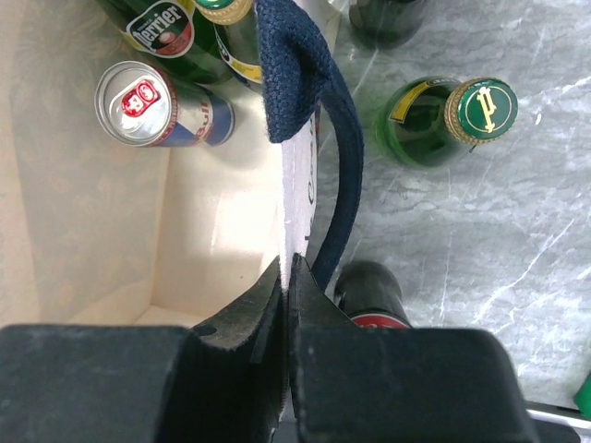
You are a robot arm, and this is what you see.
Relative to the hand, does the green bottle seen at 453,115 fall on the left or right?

right

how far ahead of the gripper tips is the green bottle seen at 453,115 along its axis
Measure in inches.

2.2 in

